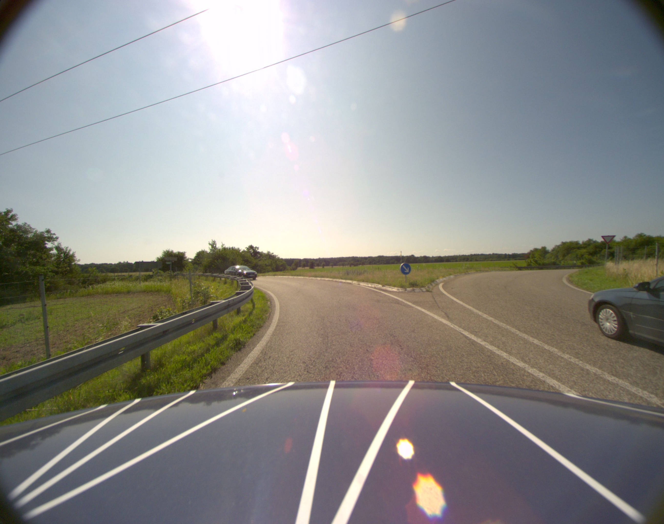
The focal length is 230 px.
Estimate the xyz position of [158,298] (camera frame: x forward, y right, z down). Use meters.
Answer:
(17.33, -13.01, 2.51)

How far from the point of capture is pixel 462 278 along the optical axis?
1774 centimetres

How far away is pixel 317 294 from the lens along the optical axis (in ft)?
38.5

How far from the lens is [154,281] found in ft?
80.0

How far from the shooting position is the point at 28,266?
65.4 feet

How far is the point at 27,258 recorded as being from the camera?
19.7 m

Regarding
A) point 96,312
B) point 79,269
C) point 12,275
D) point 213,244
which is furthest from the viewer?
point 213,244

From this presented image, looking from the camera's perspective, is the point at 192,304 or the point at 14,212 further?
the point at 14,212

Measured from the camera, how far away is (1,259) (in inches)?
673

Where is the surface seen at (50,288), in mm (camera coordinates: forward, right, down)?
(19603, -23781, 2016)

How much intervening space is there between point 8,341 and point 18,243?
59.1 feet

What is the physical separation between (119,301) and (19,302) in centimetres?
785

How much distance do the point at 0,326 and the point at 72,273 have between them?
1855 centimetres

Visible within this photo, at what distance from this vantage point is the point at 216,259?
165ft

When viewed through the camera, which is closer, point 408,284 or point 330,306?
point 330,306

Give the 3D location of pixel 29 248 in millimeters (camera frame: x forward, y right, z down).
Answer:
(18474, -24044, -1251)

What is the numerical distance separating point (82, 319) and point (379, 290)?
47.9 feet

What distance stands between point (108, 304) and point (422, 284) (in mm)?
20344

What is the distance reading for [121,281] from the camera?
24.0m

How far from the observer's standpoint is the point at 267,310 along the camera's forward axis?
8.28 m

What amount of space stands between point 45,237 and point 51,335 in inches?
709

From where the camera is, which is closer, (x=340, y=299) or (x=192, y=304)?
(x=340, y=299)

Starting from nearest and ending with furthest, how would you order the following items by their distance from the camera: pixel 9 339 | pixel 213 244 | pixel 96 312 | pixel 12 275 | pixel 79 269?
pixel 9 339
pixel 96 312
pixel 12 275
pixel 79 269
pixel 213 244
